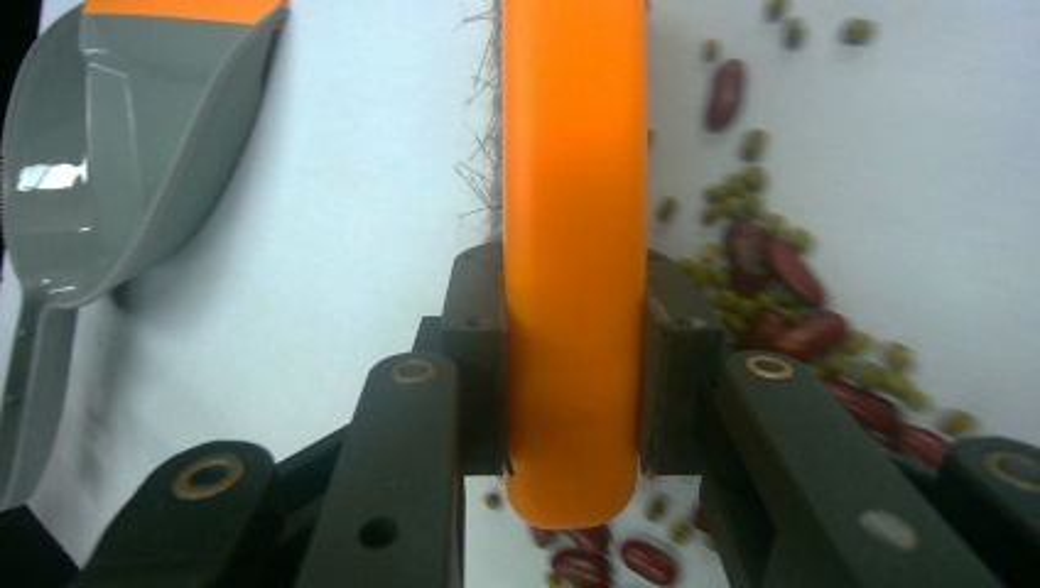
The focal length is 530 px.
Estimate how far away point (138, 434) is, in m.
0.258
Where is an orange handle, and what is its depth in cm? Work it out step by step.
Location: (572, 40)
Endpoints: (506, 264), (643, 264)
Size in the image = 643 - 506 = 137 px
True size ~ 2.1 cm
Depth = focal length * true size / size in the image = 530 * 2.1 / 137 = 8.1 cm
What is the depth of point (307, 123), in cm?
19.6
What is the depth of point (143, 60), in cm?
25.6
